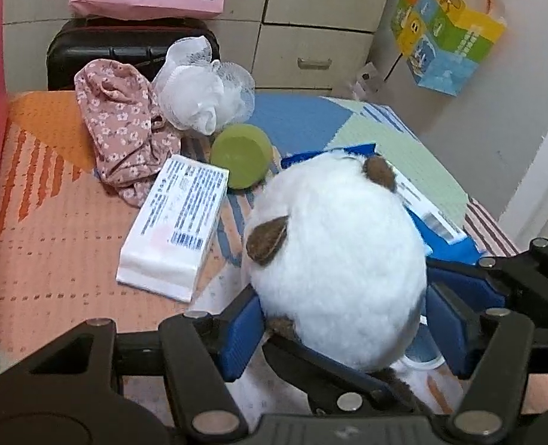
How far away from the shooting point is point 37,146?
0.286m

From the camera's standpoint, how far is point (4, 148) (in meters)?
0.277

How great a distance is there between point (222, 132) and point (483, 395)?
0.245 m

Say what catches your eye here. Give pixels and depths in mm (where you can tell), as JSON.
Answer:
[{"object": "white mesh puff", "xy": [201, 96]}, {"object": "black suitcase", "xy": [100, 45], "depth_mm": 749}, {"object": "white tissue pack", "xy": [174, 227], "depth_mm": 228}, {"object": "green ball", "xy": [249, 156], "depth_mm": 281}, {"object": "floral cloth", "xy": [124, 120], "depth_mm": 254}, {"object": "white plush toy", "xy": [339, 263], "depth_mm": 143}]

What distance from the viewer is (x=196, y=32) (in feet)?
2.785

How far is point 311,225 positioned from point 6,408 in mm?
108

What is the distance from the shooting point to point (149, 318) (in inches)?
8.24

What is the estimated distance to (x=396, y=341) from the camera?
0.483 feet

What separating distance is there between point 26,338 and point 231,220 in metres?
0.141

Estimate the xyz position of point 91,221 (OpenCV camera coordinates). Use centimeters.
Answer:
(-10.8, 0.1, 24.8)

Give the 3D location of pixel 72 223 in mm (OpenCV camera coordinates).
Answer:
(-118, 2, 243)

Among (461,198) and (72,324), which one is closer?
(72,324)

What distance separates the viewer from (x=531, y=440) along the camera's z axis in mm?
48

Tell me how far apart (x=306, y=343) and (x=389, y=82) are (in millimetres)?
1115

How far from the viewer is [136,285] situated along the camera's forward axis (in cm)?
21.8

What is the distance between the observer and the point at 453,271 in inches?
6.37

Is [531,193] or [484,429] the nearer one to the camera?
[484,429]

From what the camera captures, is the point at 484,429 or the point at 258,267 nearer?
the point at 484,429
